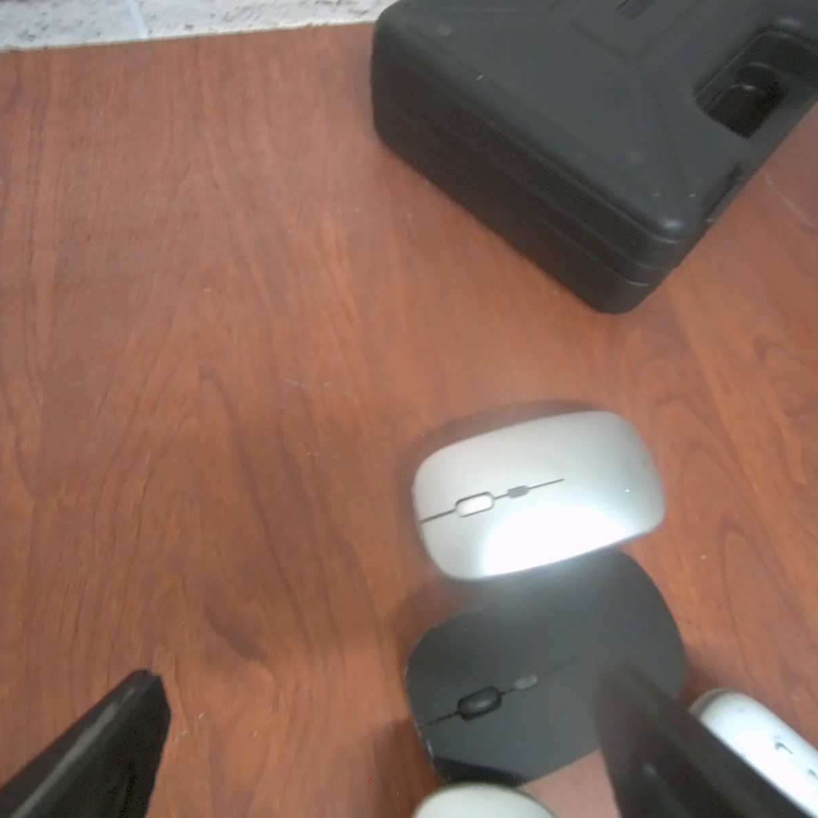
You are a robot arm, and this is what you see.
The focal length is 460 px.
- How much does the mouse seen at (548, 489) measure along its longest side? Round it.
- around 11 cm
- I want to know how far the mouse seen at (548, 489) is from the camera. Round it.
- around 19 cm
